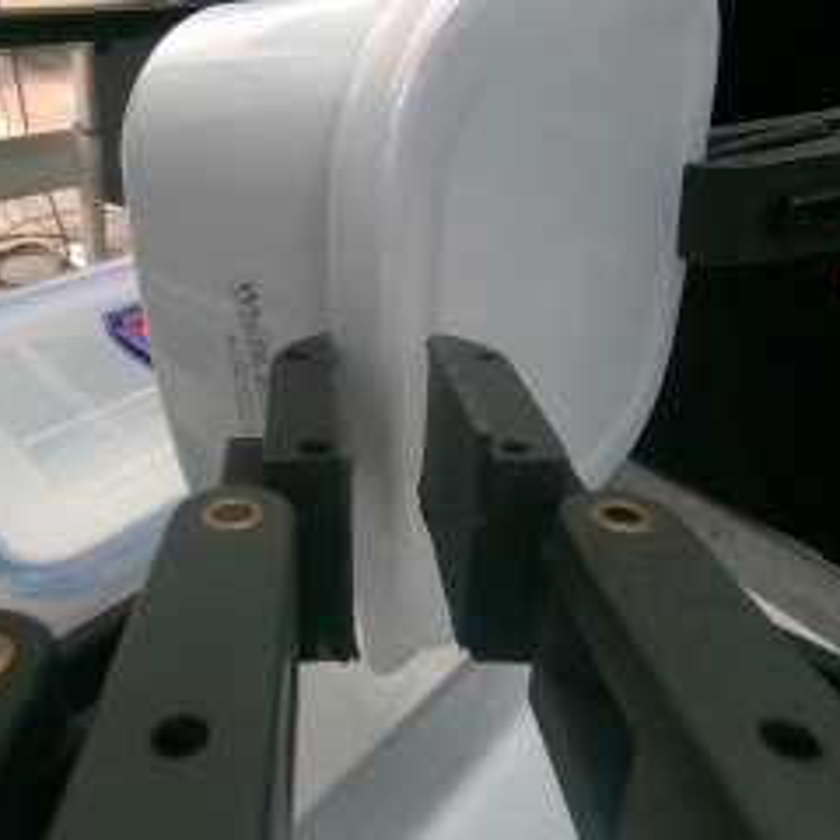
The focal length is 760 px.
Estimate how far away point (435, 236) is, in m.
0.126
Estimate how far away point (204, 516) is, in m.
0.075
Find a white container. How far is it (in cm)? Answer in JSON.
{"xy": [407, 159], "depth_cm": 11.3}
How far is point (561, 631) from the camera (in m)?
0.078
